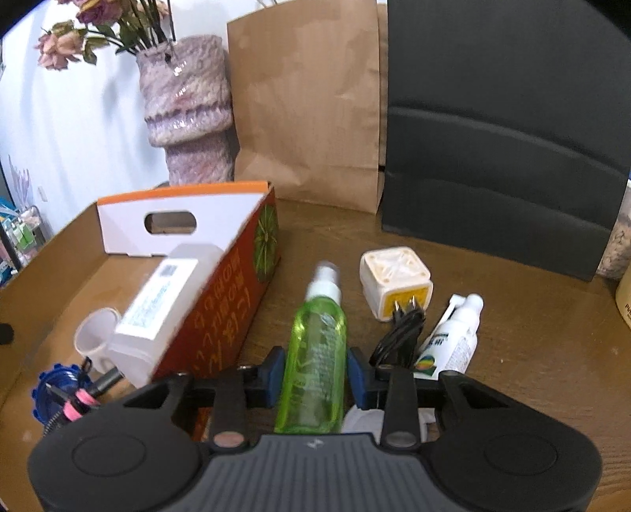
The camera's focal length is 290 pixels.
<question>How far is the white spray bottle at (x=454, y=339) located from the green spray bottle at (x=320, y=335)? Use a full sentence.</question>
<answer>The distance separating the white spray bottle at (x=454, y=339) and the green spray bottle at (x=320, y=335) is roughly 80 mm.</answer>
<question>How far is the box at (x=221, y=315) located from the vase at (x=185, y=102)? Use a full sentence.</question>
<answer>The distance separating the box at (x=221, y=315) and the vase at (x=185, y=102) is roughly 306 mm.</answer>
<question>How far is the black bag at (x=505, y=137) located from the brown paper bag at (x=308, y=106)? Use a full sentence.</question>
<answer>The distance separating the black bag at (x=505, y=137) and the brown paper bag at (x=308, y=106) is roughly 212 mm.</answer>
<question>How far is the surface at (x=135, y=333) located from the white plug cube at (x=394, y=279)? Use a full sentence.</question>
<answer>The distance separating the surface at (x=135, y=333) and the white plug cube at (x=394, y=279) is roughly 156 mm.</answer>
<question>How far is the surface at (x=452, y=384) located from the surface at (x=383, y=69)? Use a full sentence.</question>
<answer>The distance separating the surface at (x=452, y=384) and the surface at (x=383, y=69) is roughly 310 mm.</answer>
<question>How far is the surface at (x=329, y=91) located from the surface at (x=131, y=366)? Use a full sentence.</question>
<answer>The distance separating the surface at (x=329, y=91) and the surface at (x=131, y=366) is roughly 311 mm.</answer>
